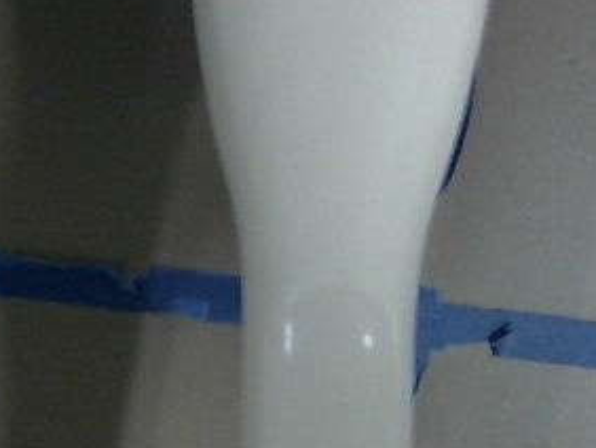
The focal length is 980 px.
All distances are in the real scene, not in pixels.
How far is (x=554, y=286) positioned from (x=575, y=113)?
3.3cm

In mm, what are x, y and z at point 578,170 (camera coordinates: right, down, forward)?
(51, -10, 183)

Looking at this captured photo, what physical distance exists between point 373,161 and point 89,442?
9.9 cm

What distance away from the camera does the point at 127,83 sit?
0.174 m

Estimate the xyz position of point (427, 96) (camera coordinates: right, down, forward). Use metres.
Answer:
(0.016, -0.016, 0.123)

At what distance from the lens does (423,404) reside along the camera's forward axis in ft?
0.633

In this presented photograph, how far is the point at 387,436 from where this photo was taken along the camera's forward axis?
12.6 cm

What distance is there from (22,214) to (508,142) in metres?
0.089

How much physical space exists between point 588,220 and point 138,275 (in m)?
0.085

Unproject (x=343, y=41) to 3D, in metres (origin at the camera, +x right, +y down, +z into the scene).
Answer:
(0.005, -0.022, 0.120)

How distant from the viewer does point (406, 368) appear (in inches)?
5.13

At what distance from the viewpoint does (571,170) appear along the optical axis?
7.21 inches

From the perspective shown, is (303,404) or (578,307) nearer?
(303,404)

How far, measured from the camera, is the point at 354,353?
125 mm

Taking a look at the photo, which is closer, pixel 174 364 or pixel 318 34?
pixel 318 34

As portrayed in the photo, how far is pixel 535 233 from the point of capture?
18.6 cm

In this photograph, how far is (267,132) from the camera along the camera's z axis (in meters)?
0.124

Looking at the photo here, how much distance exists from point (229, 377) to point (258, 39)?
0.086 metres

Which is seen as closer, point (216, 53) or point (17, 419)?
point (216, 53)

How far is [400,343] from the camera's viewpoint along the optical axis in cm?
12.9
